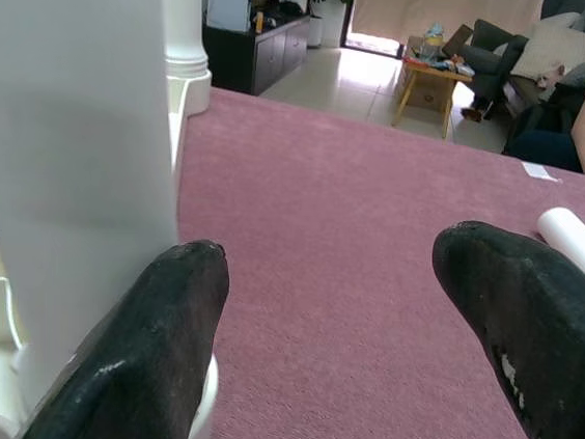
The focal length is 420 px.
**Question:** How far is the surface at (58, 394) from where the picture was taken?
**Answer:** Close to 56 millimeters.

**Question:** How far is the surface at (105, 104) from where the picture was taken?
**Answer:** Close to 78 millimeters.

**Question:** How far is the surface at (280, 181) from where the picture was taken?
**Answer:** Close to 359 millimeters.

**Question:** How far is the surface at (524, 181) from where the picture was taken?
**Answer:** Close to 437 millimeters.

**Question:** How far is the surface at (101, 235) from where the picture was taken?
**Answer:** Close to 89 millimeters.

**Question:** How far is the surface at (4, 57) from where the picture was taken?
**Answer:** Close to 69 millimeters.

